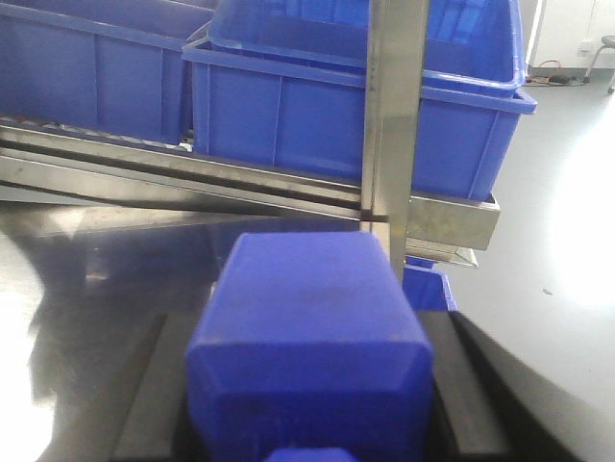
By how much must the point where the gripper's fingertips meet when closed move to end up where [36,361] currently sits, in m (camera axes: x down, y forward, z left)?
(0.094, 0.292, 0.229)

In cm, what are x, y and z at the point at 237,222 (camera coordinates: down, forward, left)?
(0.9, 63.5, 9.0)

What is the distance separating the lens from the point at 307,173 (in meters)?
0.692

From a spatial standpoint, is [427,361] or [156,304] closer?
[427,361]

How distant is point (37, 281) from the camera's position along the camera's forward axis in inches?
20.34

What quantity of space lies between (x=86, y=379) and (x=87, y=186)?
361mm

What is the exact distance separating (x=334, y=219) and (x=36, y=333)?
37.0cm

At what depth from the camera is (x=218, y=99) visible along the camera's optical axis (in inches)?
26.42

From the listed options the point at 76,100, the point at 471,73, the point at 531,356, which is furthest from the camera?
the point at 531,356

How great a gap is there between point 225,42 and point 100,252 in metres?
0.317

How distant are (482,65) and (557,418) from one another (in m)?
0.825

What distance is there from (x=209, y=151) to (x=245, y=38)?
21.4 cm

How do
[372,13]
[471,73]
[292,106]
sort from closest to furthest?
[372,13] < [292,106] < [471,73]

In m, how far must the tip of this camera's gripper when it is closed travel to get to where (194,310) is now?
0.375

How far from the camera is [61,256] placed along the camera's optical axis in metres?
0.563

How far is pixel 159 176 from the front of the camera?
68.8 cm

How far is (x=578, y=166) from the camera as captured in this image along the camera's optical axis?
2.532m

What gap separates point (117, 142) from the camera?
0.703 meters

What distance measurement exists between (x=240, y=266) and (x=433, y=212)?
0.600 meters

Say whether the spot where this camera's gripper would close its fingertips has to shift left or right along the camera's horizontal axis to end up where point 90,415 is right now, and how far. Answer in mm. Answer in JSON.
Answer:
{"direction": "left", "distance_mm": 37}

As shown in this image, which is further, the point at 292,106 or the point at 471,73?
the point at 471,73

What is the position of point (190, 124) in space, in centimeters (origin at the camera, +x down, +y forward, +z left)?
(-14.6, 77.1, 18.5)

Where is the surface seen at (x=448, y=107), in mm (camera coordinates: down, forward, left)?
(-143, 637, -188)

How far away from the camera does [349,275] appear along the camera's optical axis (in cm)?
9.8

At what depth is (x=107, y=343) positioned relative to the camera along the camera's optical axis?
433 millimetres

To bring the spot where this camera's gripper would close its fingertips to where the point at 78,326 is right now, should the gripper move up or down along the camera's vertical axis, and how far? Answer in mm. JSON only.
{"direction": "down", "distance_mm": 74}

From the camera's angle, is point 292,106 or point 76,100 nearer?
point 292,106
